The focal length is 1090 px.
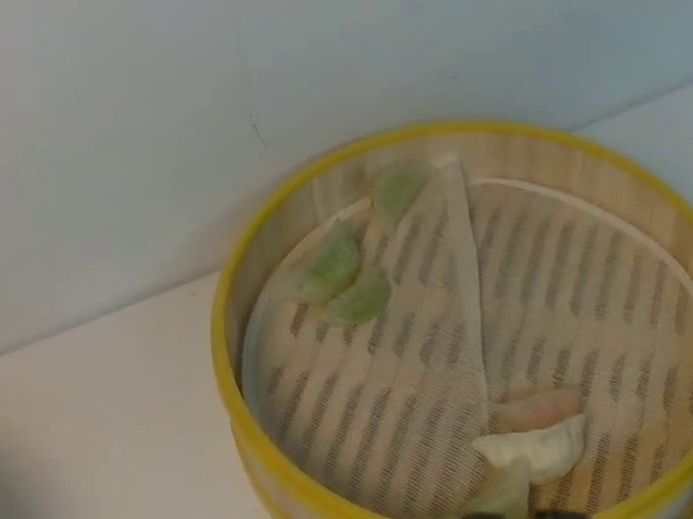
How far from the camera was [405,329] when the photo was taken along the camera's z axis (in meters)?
0.571

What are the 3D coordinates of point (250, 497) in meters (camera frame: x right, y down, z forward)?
(-0.047, 0.118, 0.545)

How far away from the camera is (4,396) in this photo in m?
0.593

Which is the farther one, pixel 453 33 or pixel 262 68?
pixel 453 33

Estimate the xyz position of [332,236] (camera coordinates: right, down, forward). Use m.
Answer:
(-0.008, -0.012, 0.595)

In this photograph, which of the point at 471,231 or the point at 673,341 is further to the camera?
the point at 471,231

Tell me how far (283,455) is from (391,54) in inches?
8.86

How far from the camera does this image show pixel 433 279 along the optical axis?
0.590m

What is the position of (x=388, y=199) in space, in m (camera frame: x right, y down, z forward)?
(0.024, -0.034, 0.612)

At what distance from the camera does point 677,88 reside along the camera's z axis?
28.67 inches

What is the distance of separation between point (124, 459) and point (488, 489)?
188 millimetres

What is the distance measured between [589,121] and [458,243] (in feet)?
0.543

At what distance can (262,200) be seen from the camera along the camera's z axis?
620mm

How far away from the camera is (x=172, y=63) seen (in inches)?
20.64

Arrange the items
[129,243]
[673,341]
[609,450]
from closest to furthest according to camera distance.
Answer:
[609,450]
[673,341]
[129,243]

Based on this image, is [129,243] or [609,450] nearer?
[609,450]

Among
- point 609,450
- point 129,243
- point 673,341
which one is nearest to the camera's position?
point 609,450

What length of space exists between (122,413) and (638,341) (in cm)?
27.1

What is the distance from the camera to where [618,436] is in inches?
20.61

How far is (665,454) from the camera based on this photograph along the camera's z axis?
20.22 inches

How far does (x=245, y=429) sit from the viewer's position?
489 mm

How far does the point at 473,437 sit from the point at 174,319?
0.190 m

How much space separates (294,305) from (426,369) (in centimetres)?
7.8
